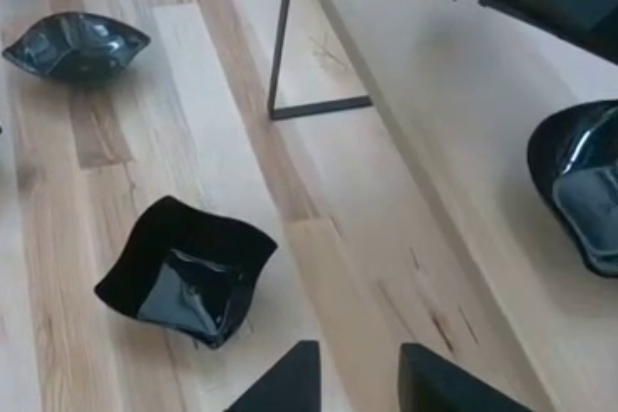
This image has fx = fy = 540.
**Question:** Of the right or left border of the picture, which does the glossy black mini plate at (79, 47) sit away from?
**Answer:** right

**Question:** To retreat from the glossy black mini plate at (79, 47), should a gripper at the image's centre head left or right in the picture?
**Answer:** right

